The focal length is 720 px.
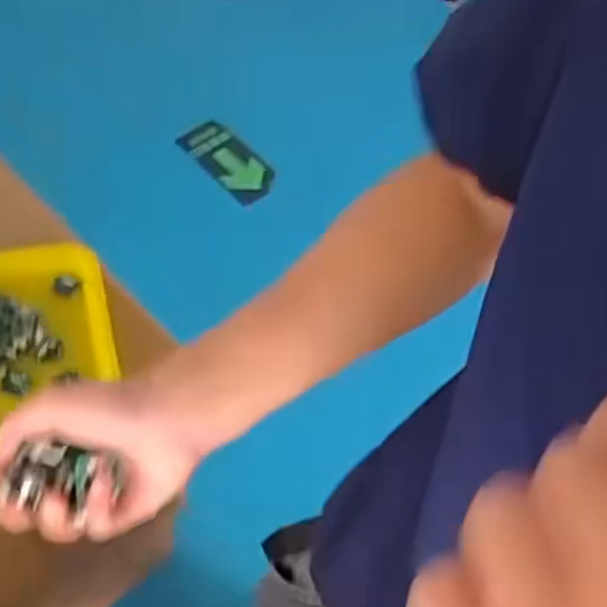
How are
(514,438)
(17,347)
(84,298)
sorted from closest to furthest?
(514,438), (17,347), (84,298)

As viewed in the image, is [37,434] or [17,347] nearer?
[37,434]

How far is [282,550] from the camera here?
601 millimetres

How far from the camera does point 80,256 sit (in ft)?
2.655

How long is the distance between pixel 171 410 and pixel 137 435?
0.083ft

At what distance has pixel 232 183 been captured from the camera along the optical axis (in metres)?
1.888

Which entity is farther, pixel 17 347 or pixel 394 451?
pixel 17 347

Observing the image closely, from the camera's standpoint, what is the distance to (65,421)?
1.329 feet

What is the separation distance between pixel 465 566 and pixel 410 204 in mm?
320

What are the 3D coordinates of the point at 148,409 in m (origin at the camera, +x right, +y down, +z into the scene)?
(-0.090, 0.061, 0.409)

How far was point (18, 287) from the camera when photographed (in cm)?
75.3

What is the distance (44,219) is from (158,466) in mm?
551

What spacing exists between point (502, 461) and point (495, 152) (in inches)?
5.08

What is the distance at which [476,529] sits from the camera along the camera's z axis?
16.0 cm

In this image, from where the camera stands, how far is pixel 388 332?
45.4 centimetres

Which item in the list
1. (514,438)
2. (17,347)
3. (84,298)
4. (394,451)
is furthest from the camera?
(84,298)

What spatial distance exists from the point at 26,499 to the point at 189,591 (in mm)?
901

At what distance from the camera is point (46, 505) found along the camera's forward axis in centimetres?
41.1

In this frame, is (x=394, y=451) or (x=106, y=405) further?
(x=394, y=451)

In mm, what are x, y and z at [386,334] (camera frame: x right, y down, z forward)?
(50, 20, 453)

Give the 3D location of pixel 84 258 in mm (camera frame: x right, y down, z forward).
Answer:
(-248, -50, 810)

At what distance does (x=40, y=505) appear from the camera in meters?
0.411

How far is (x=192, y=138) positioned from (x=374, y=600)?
1629 mm
